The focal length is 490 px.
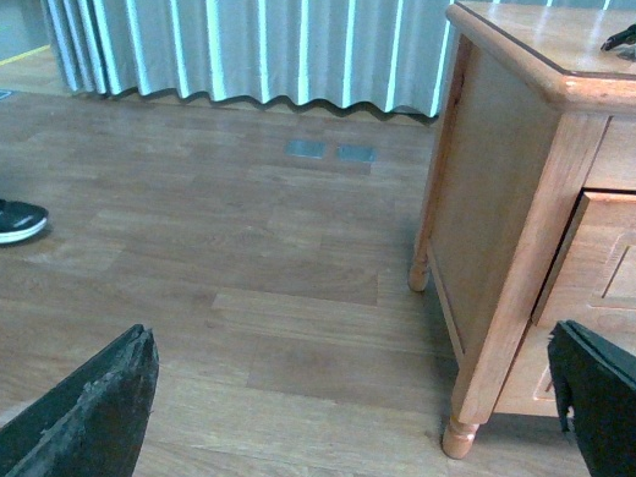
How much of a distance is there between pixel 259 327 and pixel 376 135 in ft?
3.48

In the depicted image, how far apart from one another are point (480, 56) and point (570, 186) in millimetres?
280

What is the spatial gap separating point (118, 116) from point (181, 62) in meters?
0.32

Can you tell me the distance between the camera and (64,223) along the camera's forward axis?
1.16 meters

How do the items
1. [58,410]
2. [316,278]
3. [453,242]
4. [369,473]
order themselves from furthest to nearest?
1. [316,278]
2. [453,242]
3. [369,473]
4. [58,410]

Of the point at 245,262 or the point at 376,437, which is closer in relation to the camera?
the point at 376,437

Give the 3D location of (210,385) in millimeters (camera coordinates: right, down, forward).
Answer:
(-170, 233, 762)

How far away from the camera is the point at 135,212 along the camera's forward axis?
4.029 ft

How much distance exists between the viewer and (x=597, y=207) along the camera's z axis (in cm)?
43.5

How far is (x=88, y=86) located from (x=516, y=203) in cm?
198.0

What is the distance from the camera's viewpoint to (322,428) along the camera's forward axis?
0.70 metres

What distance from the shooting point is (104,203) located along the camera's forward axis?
1.26 metres

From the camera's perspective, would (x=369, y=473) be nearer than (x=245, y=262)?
Yes

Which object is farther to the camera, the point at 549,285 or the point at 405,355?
the point at 405,355

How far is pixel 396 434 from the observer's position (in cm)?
69.8

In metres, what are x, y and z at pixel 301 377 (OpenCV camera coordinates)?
(-0.027, 0.225, 0.786)

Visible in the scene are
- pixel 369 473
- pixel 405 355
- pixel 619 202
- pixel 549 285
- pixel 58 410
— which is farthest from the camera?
pixel 405 355

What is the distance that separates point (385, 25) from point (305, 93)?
1.268 ft

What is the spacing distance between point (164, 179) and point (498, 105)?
3.497 feet

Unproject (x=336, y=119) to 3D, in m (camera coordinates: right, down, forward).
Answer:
(0.071, -0.458, 1.889)

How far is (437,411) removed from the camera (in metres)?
0.74

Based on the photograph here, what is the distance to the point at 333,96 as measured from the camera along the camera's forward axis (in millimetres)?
1934

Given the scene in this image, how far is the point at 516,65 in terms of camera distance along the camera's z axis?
1.436 feet
